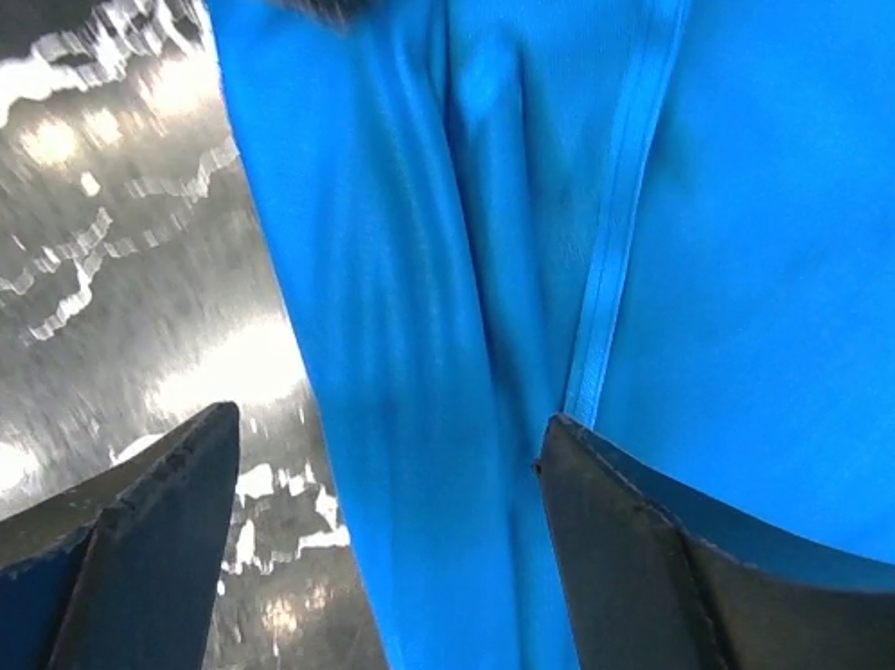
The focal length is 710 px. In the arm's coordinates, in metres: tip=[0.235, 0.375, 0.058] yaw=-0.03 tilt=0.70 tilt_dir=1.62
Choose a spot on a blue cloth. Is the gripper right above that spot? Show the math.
Blue cloth: at (620, 173)
Going straight down, the gripper lands at: (393, 385)
Error right in the image ≈ 0.055 m
Error up in the image ≈ 0.054 m
Image right, in the arm's axes = (cos(yaw), sin(yaw)) = (cos(-0.03), sin(-0.03)) = (1.000, -0.030)
Image up, in the arm's axes = (-sin(yaw), cos(yaw)) = (0.030, 1.000)
Move = error right × image right + error up × image up = 0.055 × (1.000, -0.030) + 0.054 × (0.030, 1.000) = (0.057, 0.052) m
Target = tip + move = (0.235, 0.375) + (0.057, 0.052) = (0.292, 0.427) m
Length of the move = √(0.057² + 0.052²) = 0.077 m
Lined up (within 0.02 m)? 0.077 ≥ 0.02, so no
